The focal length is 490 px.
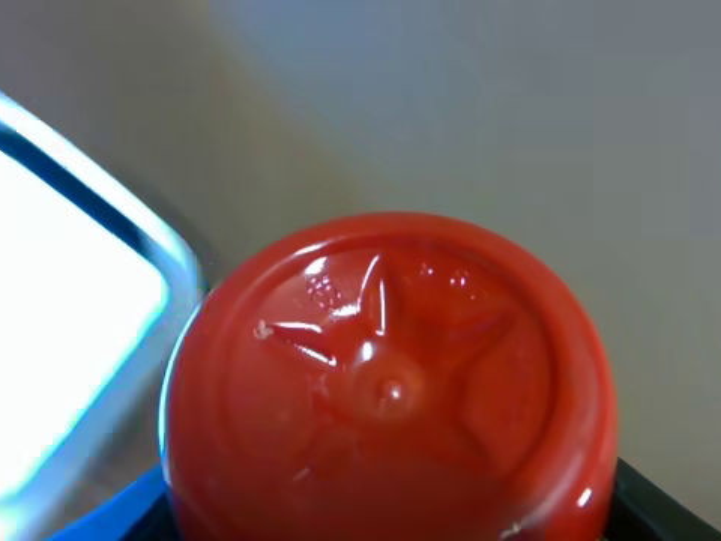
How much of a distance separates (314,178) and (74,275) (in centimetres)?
8.8

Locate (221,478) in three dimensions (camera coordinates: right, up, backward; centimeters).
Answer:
(-1.8, -2.7, -6.5)

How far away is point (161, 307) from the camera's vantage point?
0.541 ft

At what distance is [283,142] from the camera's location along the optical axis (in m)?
0.186

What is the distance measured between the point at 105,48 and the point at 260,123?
0.059 m

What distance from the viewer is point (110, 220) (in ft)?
0.508

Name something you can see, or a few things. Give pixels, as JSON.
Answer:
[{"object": "red cap", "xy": [389, 394]}]

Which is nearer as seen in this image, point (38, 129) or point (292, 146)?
point (38, 129)

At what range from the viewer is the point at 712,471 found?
10.16 inches

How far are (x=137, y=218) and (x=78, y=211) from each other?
0.017 m

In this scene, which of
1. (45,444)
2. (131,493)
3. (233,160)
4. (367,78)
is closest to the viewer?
(131,493)

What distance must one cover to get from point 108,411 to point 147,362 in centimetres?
1.8

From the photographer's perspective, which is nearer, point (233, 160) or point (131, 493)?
point (131, 493)

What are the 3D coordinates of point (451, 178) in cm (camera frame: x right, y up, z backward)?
(3.5, 3.5, -18.1)

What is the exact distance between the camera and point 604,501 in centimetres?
6.7

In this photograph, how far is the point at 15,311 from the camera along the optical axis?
5.43 inches

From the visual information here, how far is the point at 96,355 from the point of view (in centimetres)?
15.1

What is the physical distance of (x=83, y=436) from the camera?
150 millimetres
